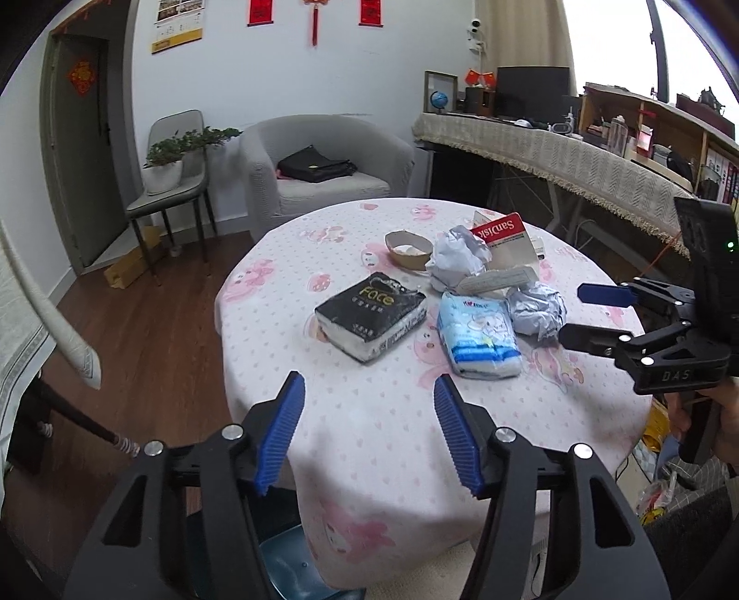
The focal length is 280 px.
1. Sweeping the potted plant away from the brown tape roll means moving it which way in the image, right or left?
left
2. Would cropping away the right half of this picture keep the potted plant in view?
yes
3. In a top-bottom mirrored copy of this photo, which side shows the blue tissue pack at x=481, y=335, right or left?
right
4. In image pixel coordinates, with x growing rightward, does the black tissue pack at x=370, y=314 have a larger x value than the blue tissue pack at x=481, y=335?
no
5. Were the photo printed and hung upside down on a wall, which of the black tissue pack at x=370, y=314 or the potted plant would be seen nearer the ceiling?
the black tissue pack
6. If the brown tape roll and the potted plant were slid sideways until both sat on one line of sight from the camera, which would be hidden behind the other, the potted plant or the brown tape roll?
the potted plant
